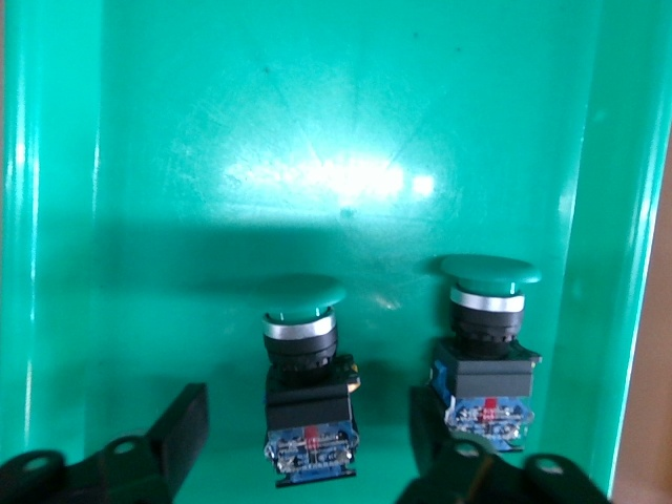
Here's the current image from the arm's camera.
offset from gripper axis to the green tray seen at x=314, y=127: Right 0.1 centimeters; up 11.2 centimeters
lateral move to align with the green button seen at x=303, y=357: Left 0.3 centimeters
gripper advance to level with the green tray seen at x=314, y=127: 2.5 centimeters
